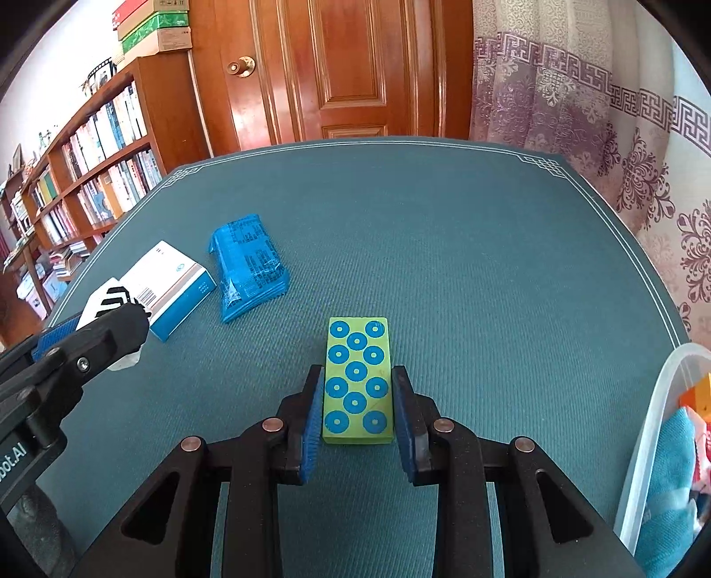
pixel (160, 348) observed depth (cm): 16
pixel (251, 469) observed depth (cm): 6
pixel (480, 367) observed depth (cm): 14
